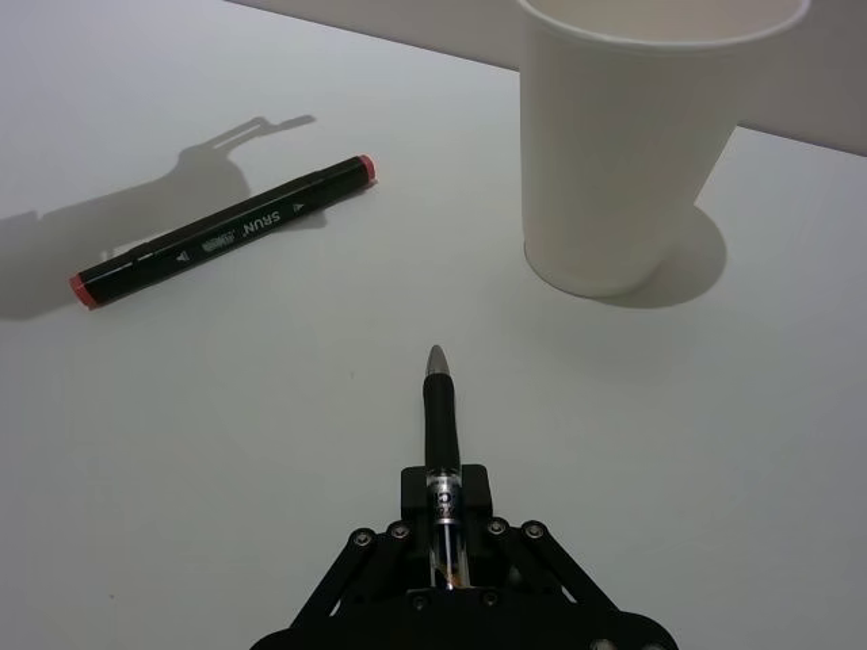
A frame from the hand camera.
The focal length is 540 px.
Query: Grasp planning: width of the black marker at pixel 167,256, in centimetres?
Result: 1.8 centimetres
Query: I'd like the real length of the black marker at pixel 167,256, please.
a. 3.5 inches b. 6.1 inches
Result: b
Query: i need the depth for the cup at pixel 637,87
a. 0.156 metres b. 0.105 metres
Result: a
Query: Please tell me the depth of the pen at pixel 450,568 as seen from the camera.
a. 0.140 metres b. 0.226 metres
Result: a
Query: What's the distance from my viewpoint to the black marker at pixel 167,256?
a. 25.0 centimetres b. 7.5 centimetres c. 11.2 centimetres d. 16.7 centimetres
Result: a
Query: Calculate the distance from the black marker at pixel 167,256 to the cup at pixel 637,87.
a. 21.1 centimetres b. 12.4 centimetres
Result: a
